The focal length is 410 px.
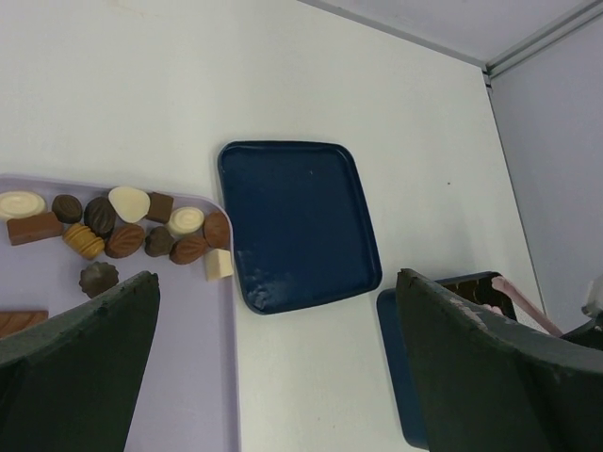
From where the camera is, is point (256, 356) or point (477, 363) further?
point (256, 356)

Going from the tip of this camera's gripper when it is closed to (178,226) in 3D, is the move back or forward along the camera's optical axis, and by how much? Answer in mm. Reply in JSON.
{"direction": "forward", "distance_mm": 218}

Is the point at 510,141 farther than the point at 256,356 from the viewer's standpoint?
Yes

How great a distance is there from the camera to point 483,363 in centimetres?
8.6

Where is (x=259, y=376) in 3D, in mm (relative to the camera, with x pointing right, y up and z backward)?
(-41, -145, -390)

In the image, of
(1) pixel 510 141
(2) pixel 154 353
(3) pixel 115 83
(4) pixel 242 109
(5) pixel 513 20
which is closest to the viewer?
(2) pixel 154 353

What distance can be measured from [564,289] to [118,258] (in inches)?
29.75

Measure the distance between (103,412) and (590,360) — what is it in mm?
105

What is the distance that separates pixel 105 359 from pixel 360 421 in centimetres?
40.1

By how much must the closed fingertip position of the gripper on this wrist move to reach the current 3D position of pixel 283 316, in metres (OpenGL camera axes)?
(-0.010, -0.075, -0.273)

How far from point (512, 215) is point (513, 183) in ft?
0.446

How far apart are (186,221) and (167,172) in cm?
5.7

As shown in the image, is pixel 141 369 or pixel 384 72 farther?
pixel 384 72

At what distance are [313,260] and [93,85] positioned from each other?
28.2cm

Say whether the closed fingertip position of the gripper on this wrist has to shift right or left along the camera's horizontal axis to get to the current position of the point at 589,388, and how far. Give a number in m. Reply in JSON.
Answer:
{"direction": "right", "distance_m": 0.049}

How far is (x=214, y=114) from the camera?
0.437 m

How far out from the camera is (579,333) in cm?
39.5

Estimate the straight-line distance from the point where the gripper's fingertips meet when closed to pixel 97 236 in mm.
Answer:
242

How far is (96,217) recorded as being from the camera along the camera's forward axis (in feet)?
1.076

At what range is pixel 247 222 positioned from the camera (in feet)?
1.385

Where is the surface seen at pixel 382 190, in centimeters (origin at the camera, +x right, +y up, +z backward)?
(10.7, 4.7, -55.0)

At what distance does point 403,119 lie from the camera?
617 mm

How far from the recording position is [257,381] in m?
0.388

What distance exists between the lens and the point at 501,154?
29.46 inches

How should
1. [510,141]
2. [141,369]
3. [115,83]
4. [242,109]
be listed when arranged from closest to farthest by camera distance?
[141,369] < [115,83] < [242,109] < [510,141]

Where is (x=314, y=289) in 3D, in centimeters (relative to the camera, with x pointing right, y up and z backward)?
(1.3, -7.0, -44.8)

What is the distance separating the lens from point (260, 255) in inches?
16.55
